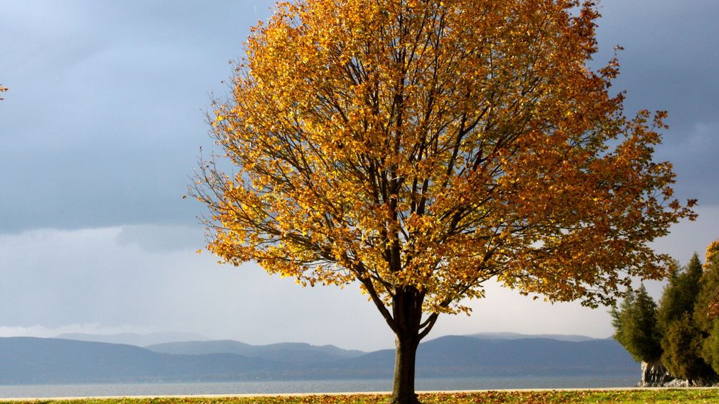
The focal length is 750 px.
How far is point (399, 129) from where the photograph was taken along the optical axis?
25.3 meters

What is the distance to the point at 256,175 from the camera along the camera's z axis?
27.5 m

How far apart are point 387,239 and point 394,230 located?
946 millimetres

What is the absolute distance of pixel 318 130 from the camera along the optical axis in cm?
2520

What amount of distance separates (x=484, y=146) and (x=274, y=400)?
13.1 meters

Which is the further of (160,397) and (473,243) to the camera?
(160,397)

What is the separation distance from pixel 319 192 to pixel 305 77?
4008mm

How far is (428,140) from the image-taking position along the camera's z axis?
87.8 feet

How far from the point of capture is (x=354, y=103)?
25.0 m

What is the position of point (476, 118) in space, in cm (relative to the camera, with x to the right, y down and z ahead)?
(410, -292, 2660)

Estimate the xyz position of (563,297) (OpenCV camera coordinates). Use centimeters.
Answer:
(701, 327, 2612)

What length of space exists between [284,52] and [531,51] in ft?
28.1

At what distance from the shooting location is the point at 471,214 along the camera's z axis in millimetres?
26651

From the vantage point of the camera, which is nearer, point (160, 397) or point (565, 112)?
point (565, 112)

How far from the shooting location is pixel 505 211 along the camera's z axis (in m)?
23.2

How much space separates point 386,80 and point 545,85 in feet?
17.9

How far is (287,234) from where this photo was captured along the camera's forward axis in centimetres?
2623

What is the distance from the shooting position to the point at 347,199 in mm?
25749

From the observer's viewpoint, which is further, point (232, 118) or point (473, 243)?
point (232, 118)

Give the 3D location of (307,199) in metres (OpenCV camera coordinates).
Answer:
(-1.73, -0.10, 24.90)

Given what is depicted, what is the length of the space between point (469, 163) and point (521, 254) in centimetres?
421
